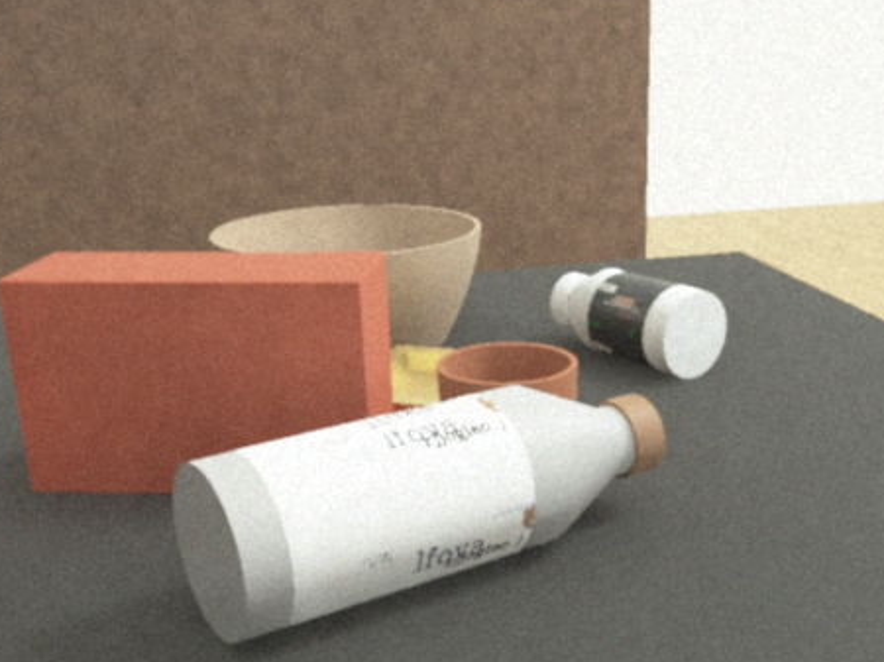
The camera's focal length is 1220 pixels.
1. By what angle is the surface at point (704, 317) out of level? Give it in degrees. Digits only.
90
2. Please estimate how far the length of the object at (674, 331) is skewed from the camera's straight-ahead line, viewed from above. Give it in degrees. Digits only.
34
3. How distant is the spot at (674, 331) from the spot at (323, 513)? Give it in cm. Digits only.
28.4
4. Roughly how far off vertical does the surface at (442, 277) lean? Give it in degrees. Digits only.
15
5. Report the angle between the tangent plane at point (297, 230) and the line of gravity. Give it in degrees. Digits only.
11
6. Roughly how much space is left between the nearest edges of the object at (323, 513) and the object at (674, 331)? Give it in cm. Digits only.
13.4
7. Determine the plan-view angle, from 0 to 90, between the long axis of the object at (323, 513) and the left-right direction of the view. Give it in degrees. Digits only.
32
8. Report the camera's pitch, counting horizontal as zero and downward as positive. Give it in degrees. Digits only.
16
